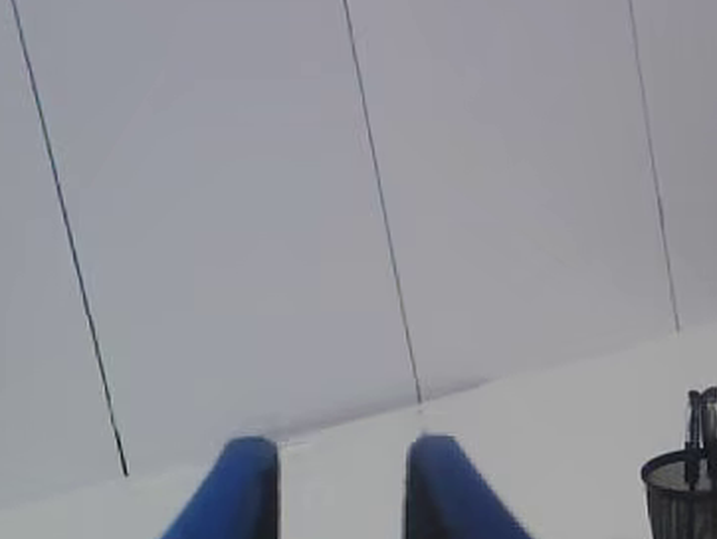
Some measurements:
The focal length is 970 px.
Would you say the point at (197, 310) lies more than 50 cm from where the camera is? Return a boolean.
True

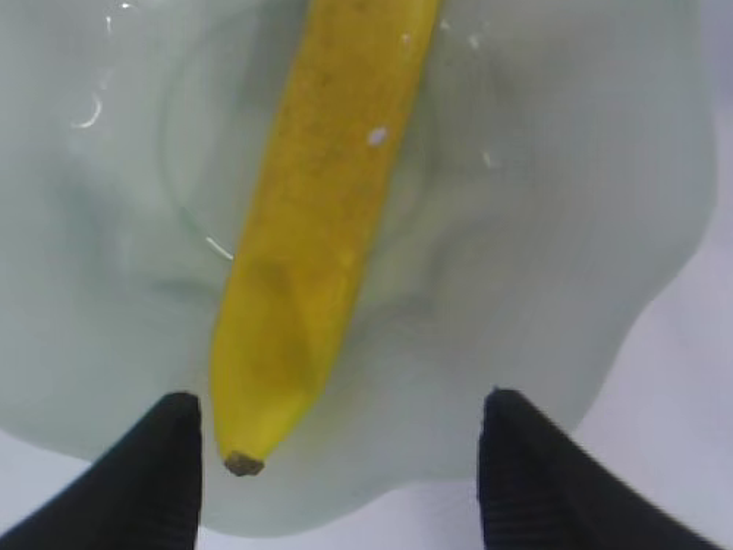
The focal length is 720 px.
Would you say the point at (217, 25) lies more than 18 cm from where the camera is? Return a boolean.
True

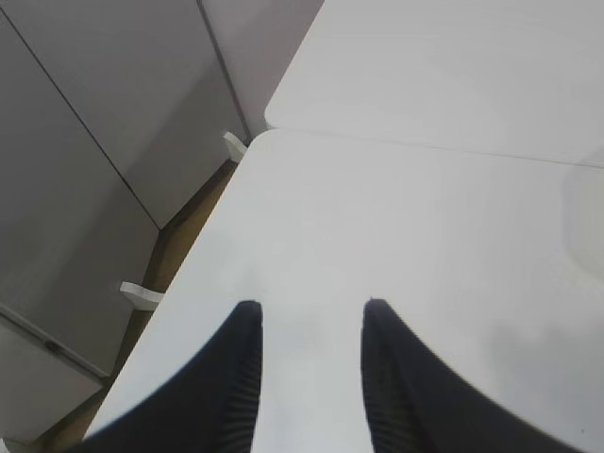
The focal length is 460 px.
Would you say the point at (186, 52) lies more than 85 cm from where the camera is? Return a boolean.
True

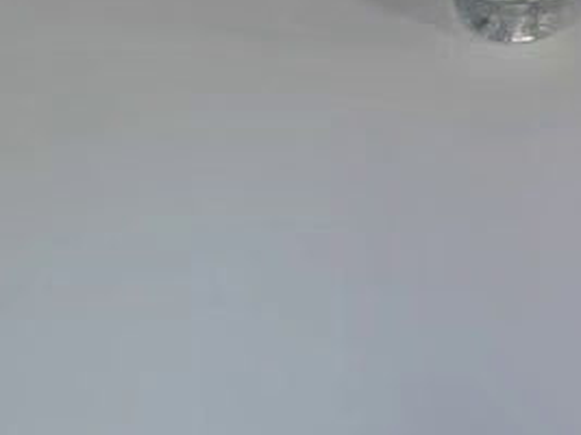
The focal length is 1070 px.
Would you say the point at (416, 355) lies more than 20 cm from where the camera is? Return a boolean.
True

